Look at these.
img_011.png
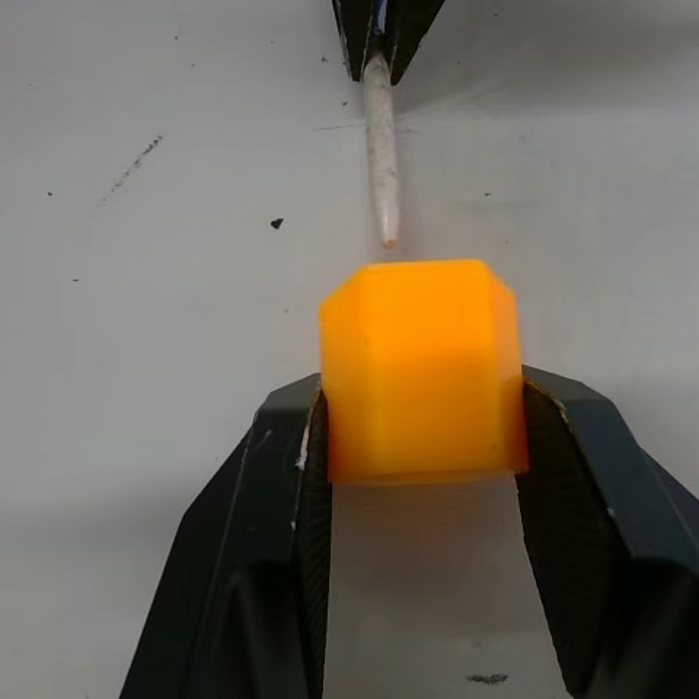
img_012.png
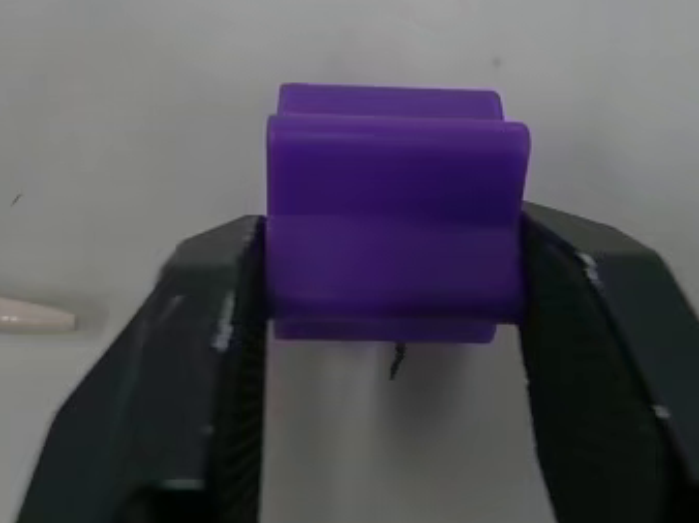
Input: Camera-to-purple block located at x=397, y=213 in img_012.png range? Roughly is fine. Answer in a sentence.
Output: Relative to the camera, the purple block located at x=397, y=213 in img_012.png sits at a depth of 90 millimetres.
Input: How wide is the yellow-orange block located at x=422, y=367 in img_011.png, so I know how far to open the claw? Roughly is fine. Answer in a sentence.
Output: The real width of the yellow-orange block located at x=422, y=367 in img_011.png is roughly 30 millimetres.
